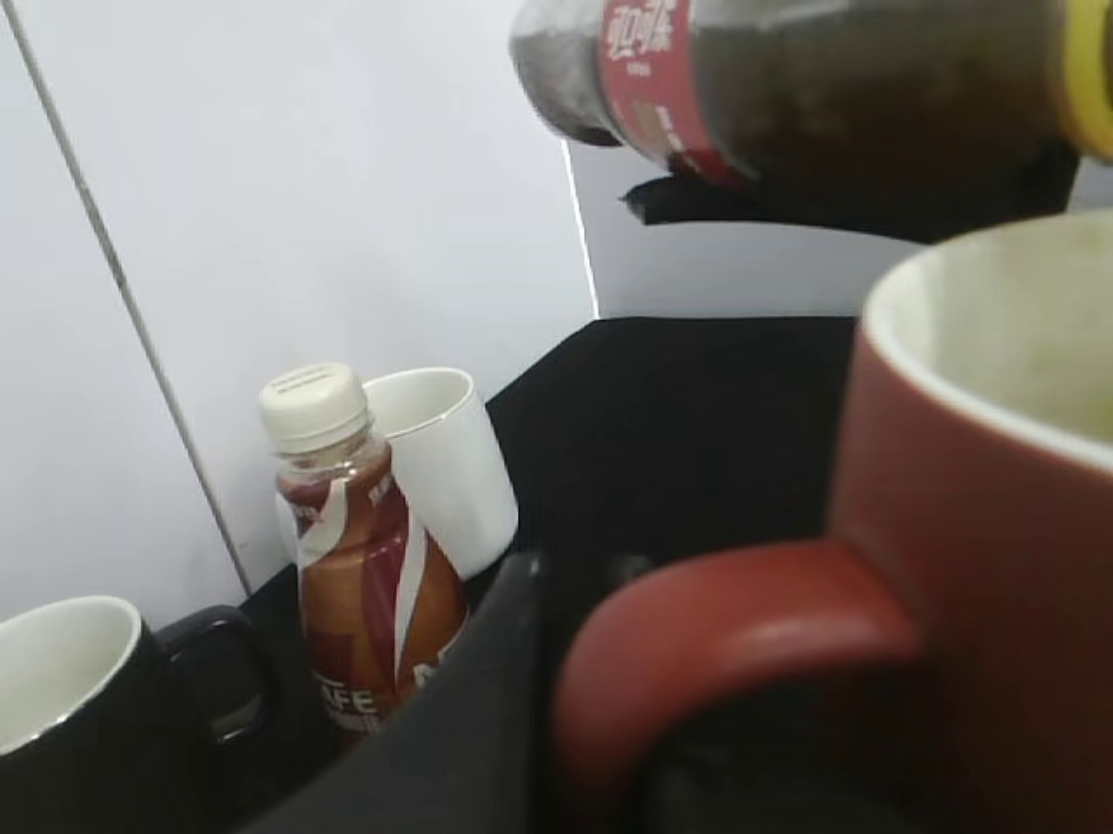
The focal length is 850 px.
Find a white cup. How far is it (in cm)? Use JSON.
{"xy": [444, 459], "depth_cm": 40.0}
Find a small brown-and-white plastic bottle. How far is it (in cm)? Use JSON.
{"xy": [357, 575], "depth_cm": 26.8}
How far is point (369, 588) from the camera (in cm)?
27.0
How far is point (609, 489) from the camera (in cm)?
46.6
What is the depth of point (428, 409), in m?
0.454
